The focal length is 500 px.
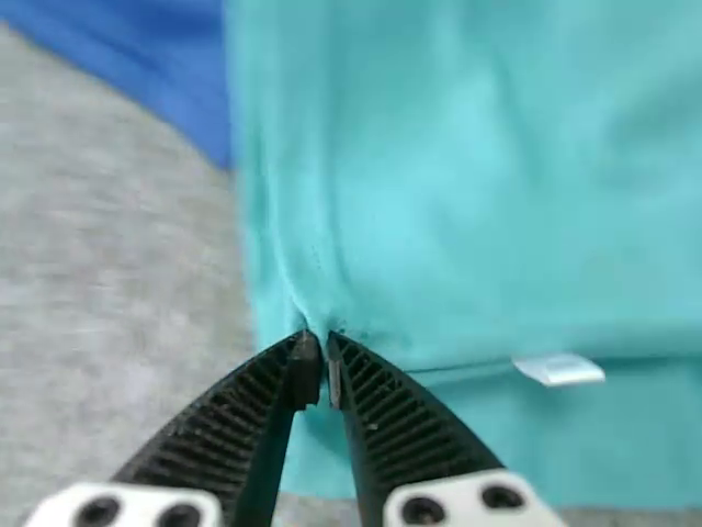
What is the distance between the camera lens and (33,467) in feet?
0.53

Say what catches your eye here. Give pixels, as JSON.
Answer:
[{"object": "small white tag", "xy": [559, 370]}]

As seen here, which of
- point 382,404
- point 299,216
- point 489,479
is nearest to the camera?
point 489,479

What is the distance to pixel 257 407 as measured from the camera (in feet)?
0.32

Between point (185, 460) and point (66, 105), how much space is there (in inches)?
4.89

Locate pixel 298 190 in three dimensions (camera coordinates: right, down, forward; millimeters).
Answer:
(-12, -20, 147)

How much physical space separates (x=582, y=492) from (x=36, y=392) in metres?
0.17

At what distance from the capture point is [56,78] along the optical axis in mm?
156

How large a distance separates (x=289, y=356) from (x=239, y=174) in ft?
0.21

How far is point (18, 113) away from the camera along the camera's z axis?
0.16m

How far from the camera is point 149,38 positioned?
0.15m

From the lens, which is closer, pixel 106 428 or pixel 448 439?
pixel 448 439

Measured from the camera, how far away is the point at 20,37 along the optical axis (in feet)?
0.51

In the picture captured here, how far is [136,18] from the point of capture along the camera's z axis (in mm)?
148

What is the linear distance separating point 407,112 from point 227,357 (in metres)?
0.09

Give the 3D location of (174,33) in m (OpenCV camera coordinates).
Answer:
(-0.049, -0.067, 0.151)

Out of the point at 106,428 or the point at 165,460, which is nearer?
the point at 165,460

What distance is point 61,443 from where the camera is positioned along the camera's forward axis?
0.526 ft
